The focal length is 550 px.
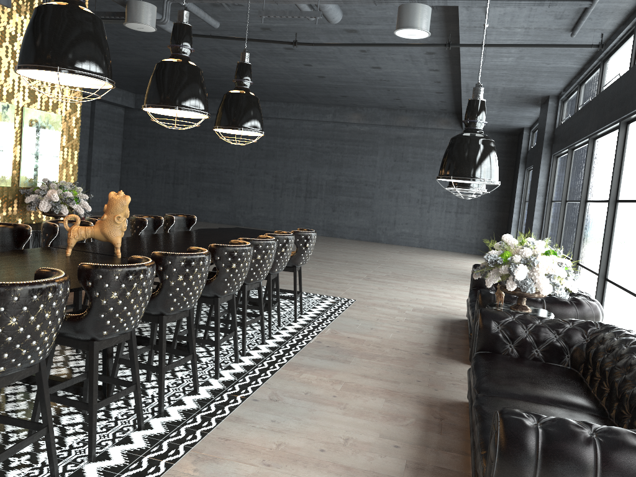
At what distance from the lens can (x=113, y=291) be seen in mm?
2970

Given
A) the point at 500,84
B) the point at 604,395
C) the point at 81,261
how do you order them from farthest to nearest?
the point at 500,84 > the point at 81,261 > the point at 604,395

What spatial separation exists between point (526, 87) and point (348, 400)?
800cm

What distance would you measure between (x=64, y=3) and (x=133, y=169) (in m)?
17.5

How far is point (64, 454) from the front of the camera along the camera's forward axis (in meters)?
3.06

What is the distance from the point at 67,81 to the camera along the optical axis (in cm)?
396

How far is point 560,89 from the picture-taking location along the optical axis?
394 inches

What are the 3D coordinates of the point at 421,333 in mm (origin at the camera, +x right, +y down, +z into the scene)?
(1237, 1207, 6586)

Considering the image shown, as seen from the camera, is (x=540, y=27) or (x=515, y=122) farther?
(x=515, y=122)

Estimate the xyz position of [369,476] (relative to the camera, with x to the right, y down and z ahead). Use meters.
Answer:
(0.29, 1.40, 3.17)

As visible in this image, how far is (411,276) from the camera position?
11.3 meters

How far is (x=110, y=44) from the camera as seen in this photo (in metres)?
12.3

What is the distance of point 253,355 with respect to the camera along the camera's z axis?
5.13 metres

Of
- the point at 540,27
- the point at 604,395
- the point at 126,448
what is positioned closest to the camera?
the point at 126,448

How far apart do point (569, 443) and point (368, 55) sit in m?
9.93

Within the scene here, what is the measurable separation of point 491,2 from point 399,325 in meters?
3.86

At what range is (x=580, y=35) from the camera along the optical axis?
6.86 m

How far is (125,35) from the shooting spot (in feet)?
37.2

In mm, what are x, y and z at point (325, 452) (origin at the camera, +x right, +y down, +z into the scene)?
(44, 1354, 3396)

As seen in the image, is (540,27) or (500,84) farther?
(500,84)

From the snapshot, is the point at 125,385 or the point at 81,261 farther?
the point at 81,261

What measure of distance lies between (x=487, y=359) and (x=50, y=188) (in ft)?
19.8

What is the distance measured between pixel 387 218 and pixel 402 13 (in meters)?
12.6
